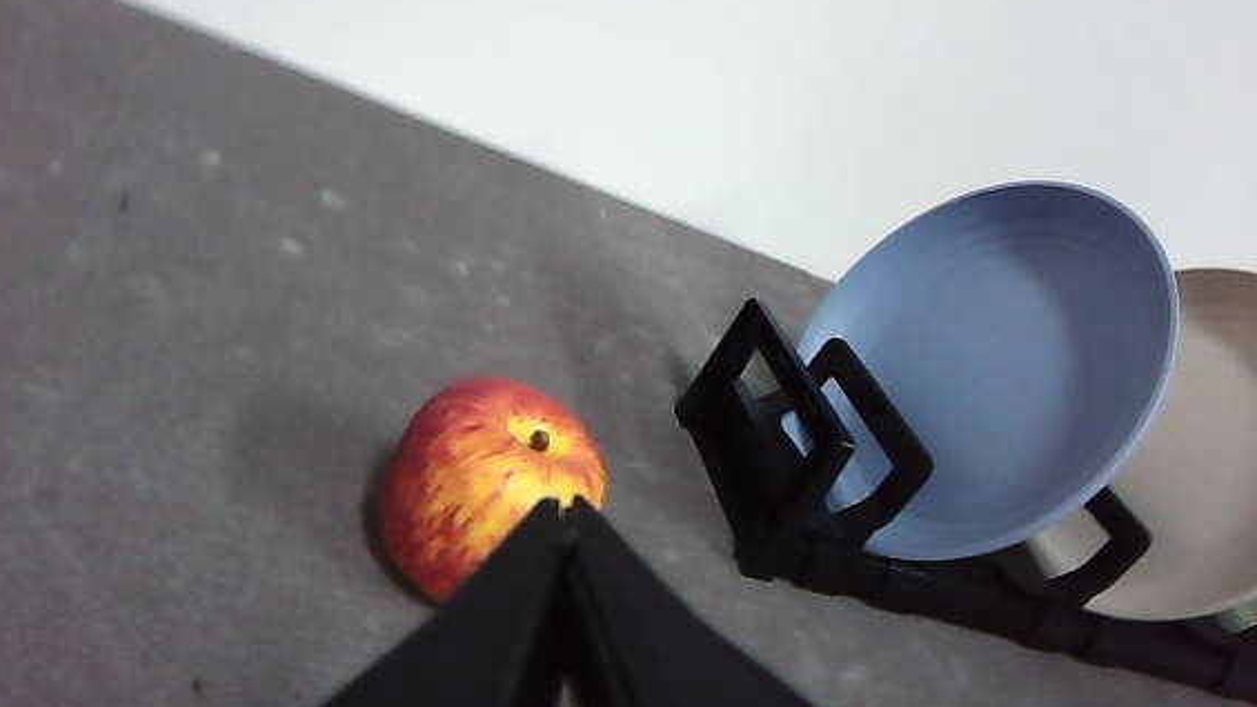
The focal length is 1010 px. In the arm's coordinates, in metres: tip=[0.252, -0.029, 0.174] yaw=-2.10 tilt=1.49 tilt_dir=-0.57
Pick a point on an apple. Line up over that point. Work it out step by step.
Apple: at (486, 481)
Spot straight below the gripper: below the picture
Offset right in the picture ≈ 0.023 m
Offset up in the picture ≈ 0.166 m
Picture right, in the arm's axes = (cos(yaw), sin(yaw)) = (cos(-2.10), sin(-2.10)) = (-0.505, -0.863)
Picture up, in the arm's axes = (-sin(yaw), cos(yaw)) = (0.863, -0.505)
Move = offset right × picture right + offset up × picture up = 0.023 × (-0.505, -0.863) + 0.166 × (0.863, -0.505) = (0.132, -0.104) m
Target = tip + move = (0.252, -0.029) + (0.132, -0.104) = (0.384, -0.133) m
Distance to move = √(0.132² + (-0.104)²) = 0.168 m
Lined up to begin with (within 0.02 m)? 0.168 ≥ 0.02, so no
